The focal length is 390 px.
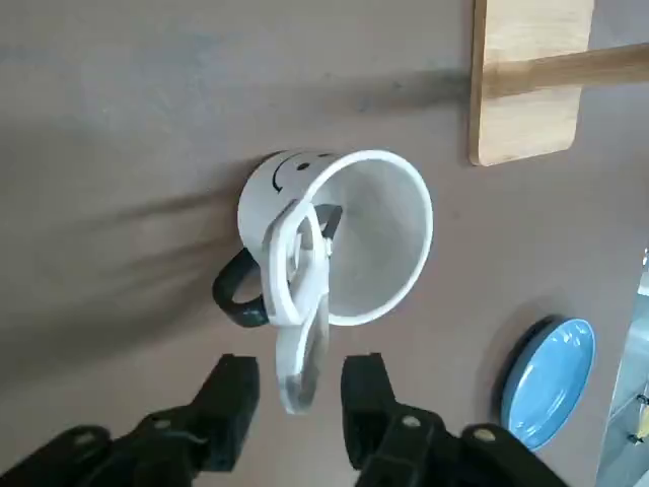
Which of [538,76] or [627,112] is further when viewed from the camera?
[627,112]

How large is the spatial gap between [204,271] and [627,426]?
3.623m

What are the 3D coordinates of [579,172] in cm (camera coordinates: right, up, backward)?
(30.4, 9.0, -47.0)

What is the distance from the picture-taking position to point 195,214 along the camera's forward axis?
0.242m

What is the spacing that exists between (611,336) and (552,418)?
0.202 m

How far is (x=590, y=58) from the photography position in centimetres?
31.0

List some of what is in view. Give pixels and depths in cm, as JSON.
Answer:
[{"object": "white mug", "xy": [390, 238], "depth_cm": 24.9}, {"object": "black edged scissors", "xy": [313, 294], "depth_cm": 16.5}]

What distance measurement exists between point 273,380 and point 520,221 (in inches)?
12.31

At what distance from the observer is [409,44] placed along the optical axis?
0.964ft

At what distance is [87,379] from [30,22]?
190mm

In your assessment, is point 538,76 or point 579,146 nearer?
point 538,76

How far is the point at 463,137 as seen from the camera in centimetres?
34.9

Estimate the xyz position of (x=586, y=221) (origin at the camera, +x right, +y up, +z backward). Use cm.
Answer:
(33.9, 3.4, -51.0)

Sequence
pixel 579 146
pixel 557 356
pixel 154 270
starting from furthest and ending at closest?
pixel 557 356, pixel 579 146, pixel 154 270

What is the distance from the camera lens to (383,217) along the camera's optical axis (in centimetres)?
25.3

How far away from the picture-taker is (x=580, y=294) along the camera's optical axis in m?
0.555

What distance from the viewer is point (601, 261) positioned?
0.563 metres

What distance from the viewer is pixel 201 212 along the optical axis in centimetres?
24.3
